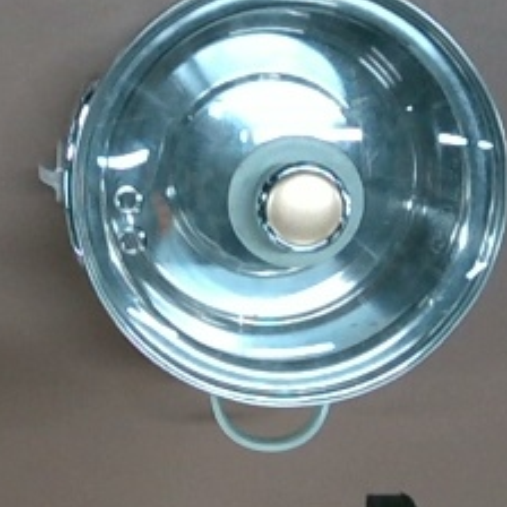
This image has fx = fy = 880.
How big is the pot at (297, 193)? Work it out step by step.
Actual size ~ 23.9 cm
Edges: (130, 339), (449, 38)
Apparent size = sqrt((449 - 130)**2 + (339 - 38)**2) = 439 px
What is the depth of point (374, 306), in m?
0.521
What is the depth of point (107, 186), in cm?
49.1
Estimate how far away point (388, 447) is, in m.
0.632
